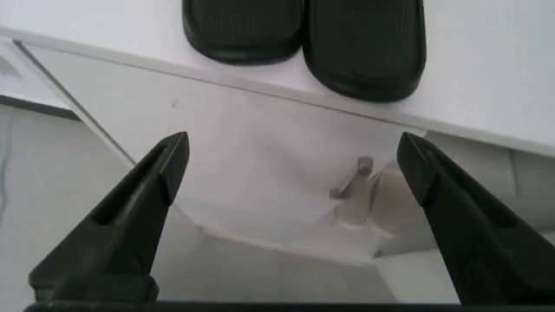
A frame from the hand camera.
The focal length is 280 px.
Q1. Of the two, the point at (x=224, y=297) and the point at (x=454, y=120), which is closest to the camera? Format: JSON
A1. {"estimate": "point at (x=454, y=120)"}

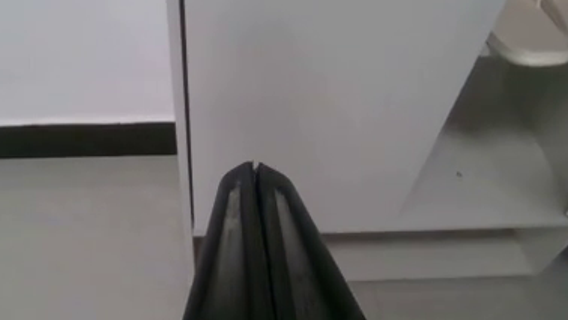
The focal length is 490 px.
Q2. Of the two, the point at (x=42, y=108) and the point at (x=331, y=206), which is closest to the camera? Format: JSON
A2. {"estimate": "point at (x=331, y=206)"}

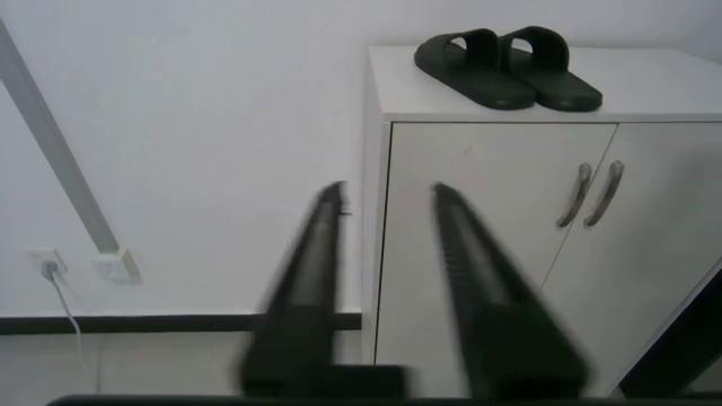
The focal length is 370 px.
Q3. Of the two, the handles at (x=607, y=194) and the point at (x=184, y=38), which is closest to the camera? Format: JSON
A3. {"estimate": "handles at (x=607, y=194)"}

